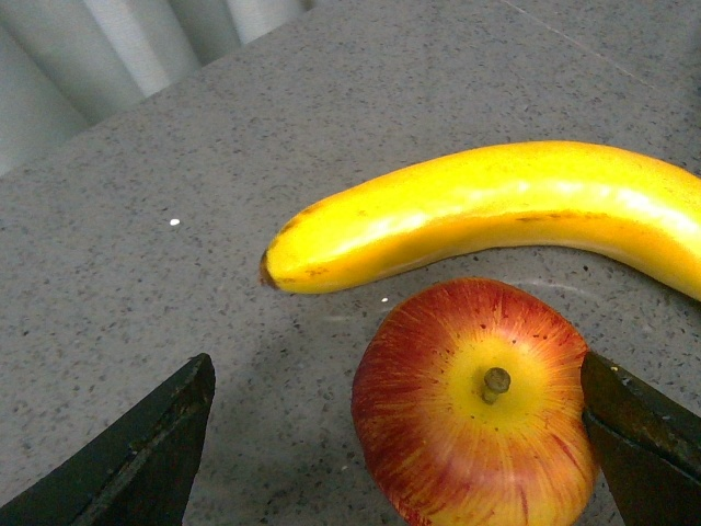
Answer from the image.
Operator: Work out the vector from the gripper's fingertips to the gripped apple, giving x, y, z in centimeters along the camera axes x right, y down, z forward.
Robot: (1.8, 0.8, -0.3)
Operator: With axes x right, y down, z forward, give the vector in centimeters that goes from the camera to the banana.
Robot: (10.0, -2.3, 15.8)
